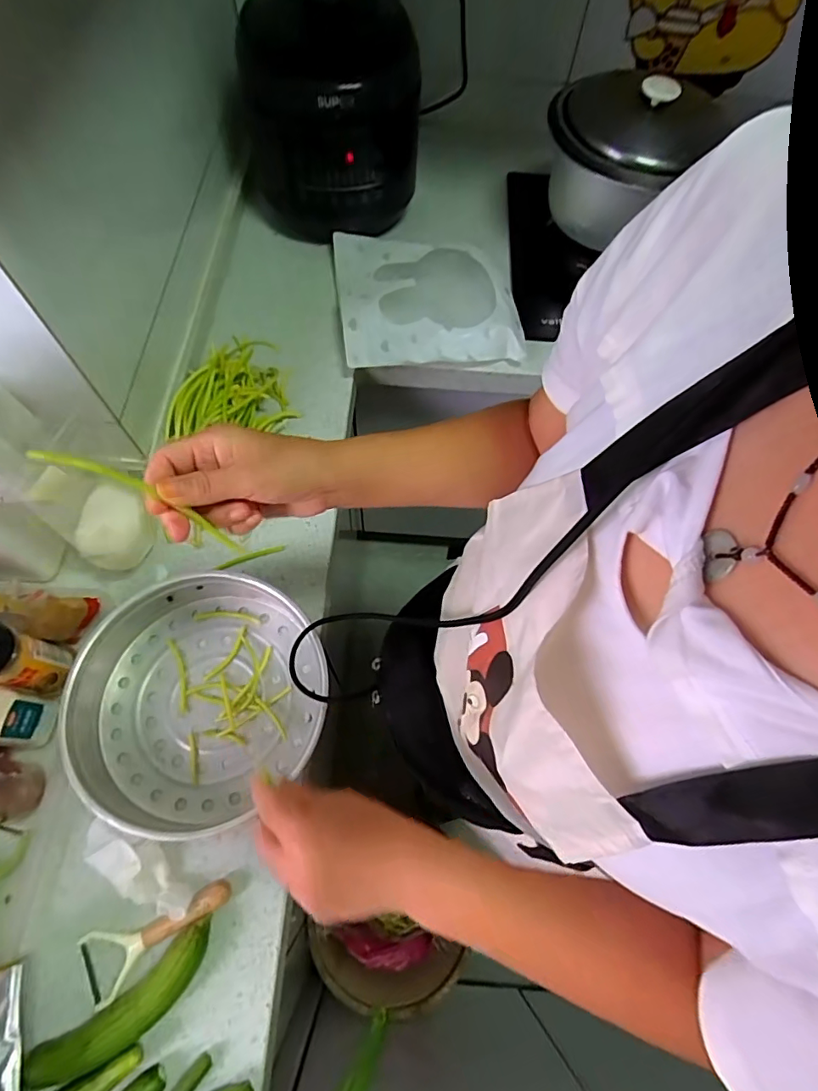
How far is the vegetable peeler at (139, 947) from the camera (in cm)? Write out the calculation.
Edge pixels: (94, 1003), (230, 884)
Physical size ≈ 16.9 cm
Apparent size = sqrt((230 - 94)^2 + (1003 - 884)^2) = 181 px
Focal length ≈ 510 px
Depth = focal length * physical size / apparent size = 510 * 16.9 / 181 = 47.6 cm
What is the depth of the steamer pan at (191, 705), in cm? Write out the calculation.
Edge pixels: (191, 574), (191, 839)
Physical size ≈ 28.4 cm
Apparent size = 839 - 574 = 265 px
Depth = focal length * physical size / apparent size = 510 * 28.4 / 265 = 54.7 cm
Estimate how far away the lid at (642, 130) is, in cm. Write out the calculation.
Edge pixels: (549, 103), (713, 148)
Physical size ≈ 24.2 cm
Apparent size = sqrt((713 - 549)^2 + (148 - 103)^2) = 170 px
Depth = focal length * physical size / apparent size = 510 * 24.2 / 170 = 72.6 cm
